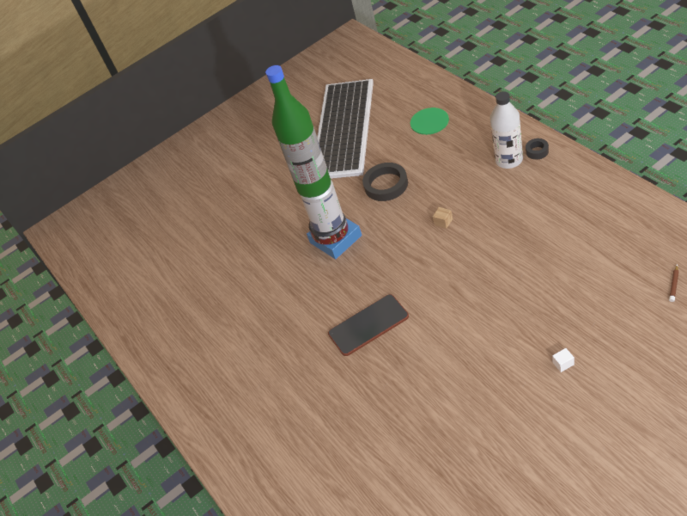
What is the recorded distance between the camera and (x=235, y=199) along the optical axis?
6.702 feet

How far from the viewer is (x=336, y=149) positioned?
6.742ft

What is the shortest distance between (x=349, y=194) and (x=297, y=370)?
49.1 cm

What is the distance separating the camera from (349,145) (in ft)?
6.73

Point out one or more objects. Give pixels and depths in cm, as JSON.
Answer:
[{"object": "can", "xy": [324, 211], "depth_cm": 175.1}, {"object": "bottle", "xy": [297, 138], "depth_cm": 160.5}]

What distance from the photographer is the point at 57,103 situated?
3578mm

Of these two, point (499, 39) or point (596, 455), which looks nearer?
point (596, 455)

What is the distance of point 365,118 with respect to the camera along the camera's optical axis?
211.2cm

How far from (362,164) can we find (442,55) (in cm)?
173.6

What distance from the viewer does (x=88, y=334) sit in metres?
2.97

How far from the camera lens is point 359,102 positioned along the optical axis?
2.16m

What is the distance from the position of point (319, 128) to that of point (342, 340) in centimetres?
67.3

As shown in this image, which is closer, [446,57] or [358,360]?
[358,360]

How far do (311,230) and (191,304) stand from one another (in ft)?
1.04

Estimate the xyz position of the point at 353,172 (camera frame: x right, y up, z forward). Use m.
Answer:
(0.024, 0.207, 1.992)

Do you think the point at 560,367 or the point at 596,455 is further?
the point at 560,367

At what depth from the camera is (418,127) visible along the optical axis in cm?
205.8

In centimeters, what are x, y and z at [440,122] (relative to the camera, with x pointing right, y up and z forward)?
(24.3, 33.7, 205.1)
